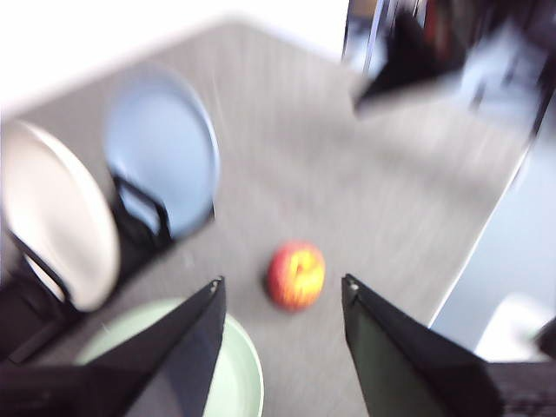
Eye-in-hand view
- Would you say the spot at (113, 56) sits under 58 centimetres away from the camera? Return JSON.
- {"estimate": false}
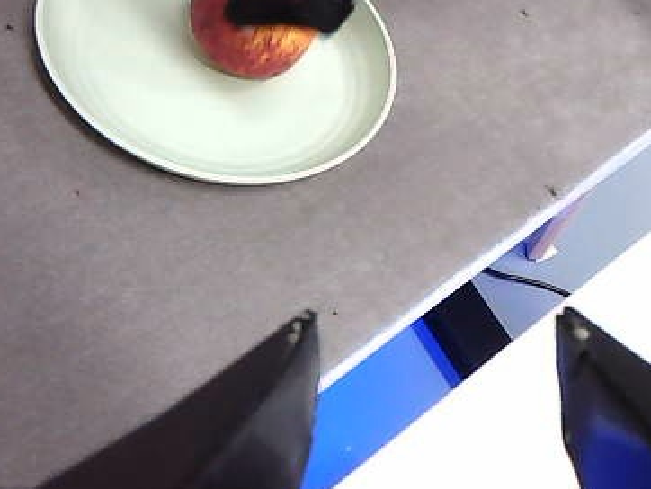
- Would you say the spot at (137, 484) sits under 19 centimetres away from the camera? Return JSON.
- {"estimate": true}
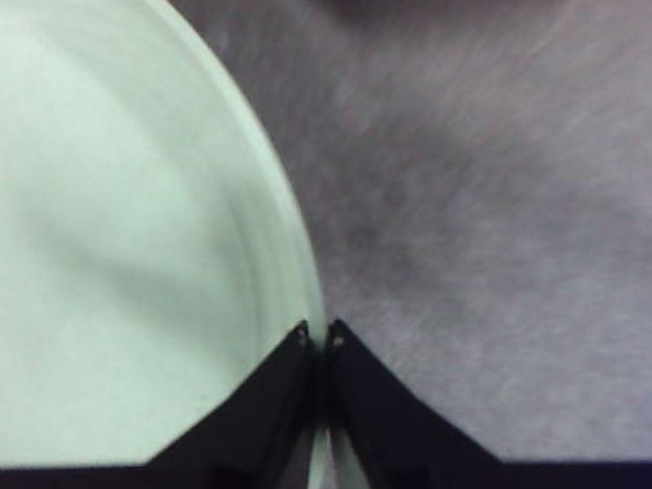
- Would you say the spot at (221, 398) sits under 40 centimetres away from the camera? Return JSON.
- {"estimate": true}
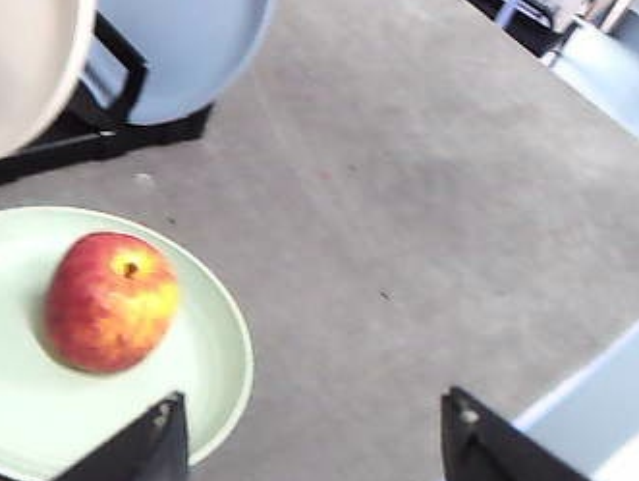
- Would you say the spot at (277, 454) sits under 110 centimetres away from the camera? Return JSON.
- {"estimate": true}
